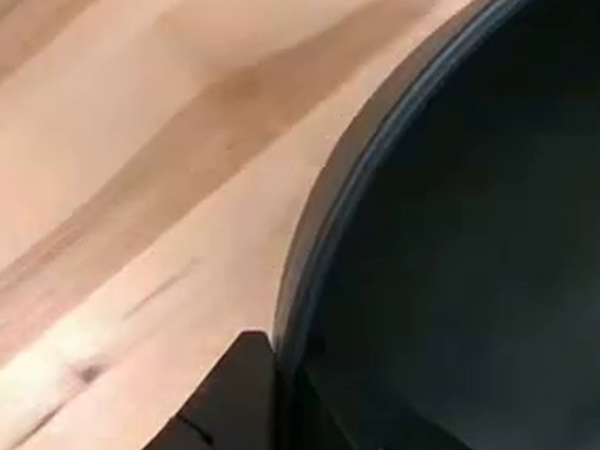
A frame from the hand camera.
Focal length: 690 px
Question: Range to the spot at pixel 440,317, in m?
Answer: 0.132

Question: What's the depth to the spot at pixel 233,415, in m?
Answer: 0.075

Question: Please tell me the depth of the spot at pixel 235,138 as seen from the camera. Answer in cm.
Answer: 18.7

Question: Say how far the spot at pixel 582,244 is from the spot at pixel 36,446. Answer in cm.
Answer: 15.7

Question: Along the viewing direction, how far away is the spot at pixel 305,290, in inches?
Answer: 3.6

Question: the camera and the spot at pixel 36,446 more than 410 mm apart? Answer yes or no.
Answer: No

